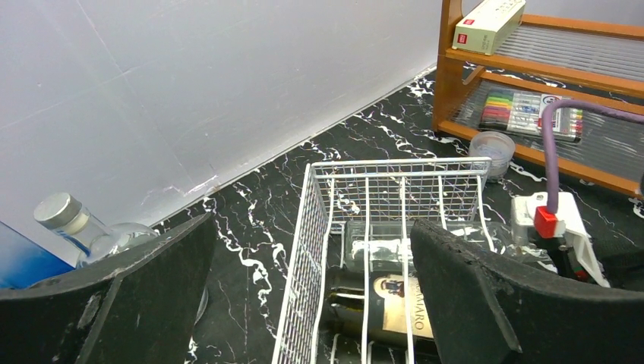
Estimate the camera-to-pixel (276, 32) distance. 519 millimeters
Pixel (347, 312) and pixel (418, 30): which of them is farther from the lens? pixel (418, 30)
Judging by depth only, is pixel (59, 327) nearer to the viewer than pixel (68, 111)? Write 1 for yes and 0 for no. 1
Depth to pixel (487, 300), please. 82 millimeters
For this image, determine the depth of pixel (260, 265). 478 millimeters
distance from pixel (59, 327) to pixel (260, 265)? 429 millimeters
